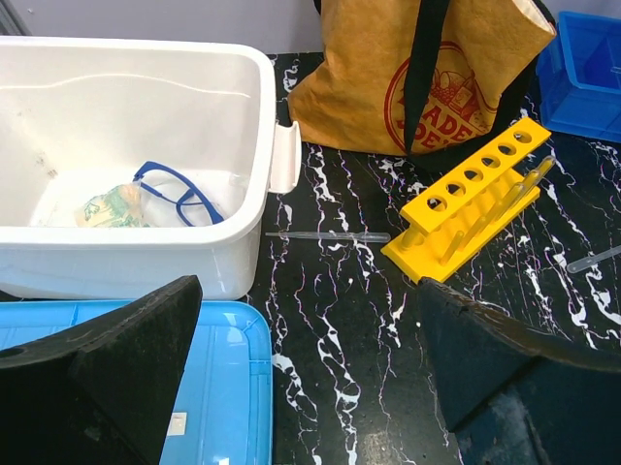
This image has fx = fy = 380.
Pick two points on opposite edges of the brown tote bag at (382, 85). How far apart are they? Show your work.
Actual size ≈ 28.9 cm
Endpoints: (297, 85), (528, 85)
Size in the image = 528 − 297 = 231 px
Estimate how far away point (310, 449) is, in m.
0.356
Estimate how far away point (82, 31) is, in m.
0.588
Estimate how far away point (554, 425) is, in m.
0.066
